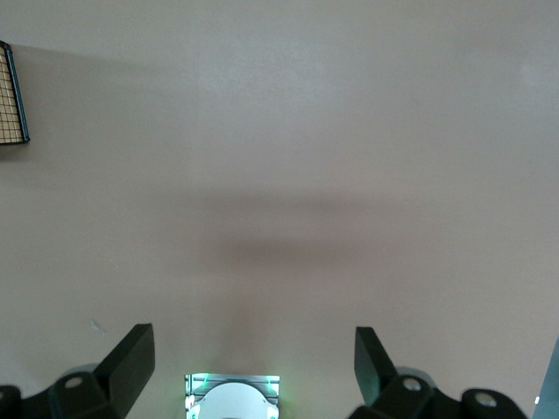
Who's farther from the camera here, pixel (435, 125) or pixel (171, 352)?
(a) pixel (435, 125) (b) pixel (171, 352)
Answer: b
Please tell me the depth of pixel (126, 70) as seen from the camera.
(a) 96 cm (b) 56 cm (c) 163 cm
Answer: b
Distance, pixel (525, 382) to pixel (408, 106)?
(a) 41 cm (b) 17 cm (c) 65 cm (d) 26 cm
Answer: c
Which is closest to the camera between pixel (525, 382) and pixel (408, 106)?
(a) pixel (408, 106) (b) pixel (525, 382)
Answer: a
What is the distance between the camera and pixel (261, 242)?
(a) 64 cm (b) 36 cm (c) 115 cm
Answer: a
